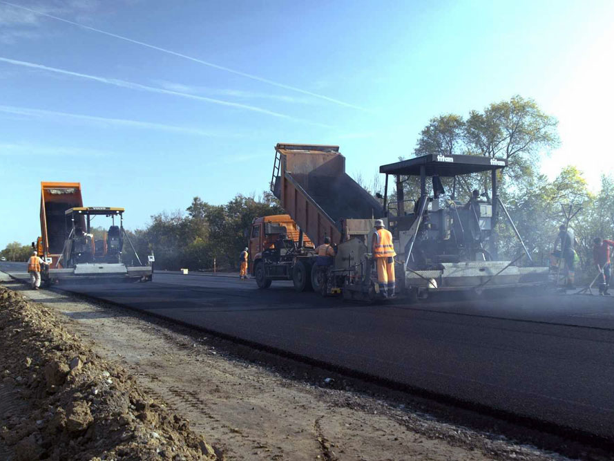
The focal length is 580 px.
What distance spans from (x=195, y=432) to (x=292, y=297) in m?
9.32

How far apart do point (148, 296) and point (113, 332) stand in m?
5.54

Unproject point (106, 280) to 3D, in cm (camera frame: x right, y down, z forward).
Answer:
(-651, 164, 1871)

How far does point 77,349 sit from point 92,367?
116 cm

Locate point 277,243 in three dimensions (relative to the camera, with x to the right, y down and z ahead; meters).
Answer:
(-0.83, 0.38, 16.44)

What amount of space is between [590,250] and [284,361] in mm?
16541

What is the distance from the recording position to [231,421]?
13.1ft

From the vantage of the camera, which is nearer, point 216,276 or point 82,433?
point 82,433

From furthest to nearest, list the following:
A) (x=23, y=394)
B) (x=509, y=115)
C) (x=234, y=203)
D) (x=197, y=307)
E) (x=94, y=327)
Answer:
1. (x=234, y=203)
2. (x=509, y=115)
3. (x=197, y=307)
4. (x=94, y=327)
5. (x=23, y=394)

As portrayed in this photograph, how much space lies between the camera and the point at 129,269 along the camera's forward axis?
1842 cm

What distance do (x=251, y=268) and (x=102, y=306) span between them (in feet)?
19.0

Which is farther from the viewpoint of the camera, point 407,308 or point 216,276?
point 216,276

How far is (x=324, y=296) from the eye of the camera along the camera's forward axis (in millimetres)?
12671

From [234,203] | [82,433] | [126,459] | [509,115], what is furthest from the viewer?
[234,203]

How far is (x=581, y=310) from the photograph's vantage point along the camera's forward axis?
930 cm

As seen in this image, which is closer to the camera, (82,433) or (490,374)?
(82,433)

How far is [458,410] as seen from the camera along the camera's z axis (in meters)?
4.17

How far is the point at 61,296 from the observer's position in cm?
1516

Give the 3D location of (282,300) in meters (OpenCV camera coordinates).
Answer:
(-0.52, 1.50, 12.35)

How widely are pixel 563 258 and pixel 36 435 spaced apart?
1154 centimetres

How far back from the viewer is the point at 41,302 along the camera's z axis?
13.4m

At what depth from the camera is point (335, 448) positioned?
11.2ft

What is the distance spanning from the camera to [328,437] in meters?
3.63
